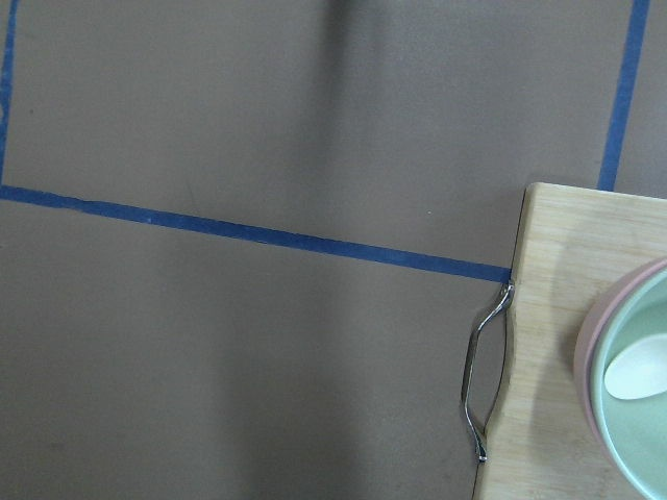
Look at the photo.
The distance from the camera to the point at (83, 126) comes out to 32 cm.
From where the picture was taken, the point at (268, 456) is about 32 cm away.
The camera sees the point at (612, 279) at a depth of 29 cm.
